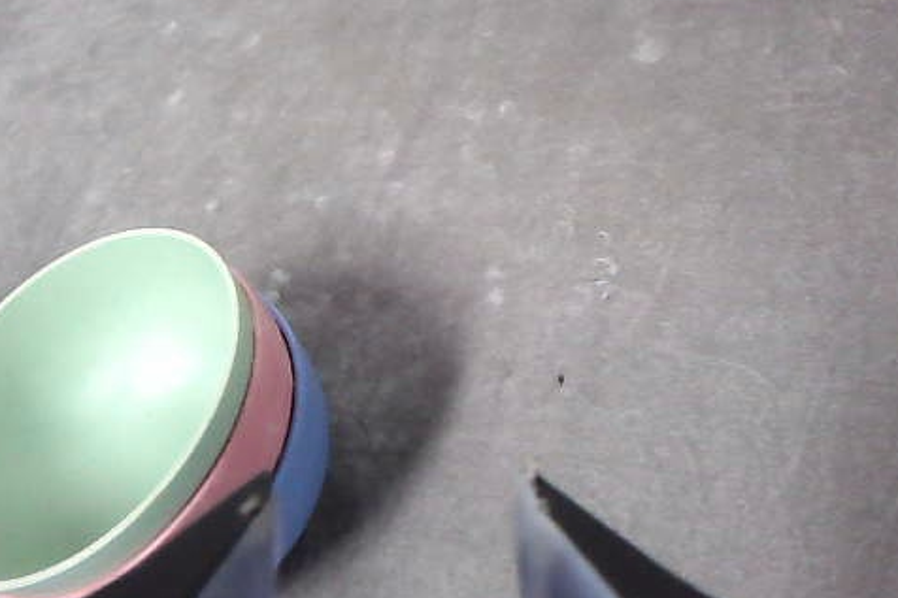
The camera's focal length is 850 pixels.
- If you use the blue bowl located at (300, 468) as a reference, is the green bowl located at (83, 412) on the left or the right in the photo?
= left
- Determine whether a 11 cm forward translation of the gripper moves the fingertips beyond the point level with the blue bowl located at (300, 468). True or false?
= False.
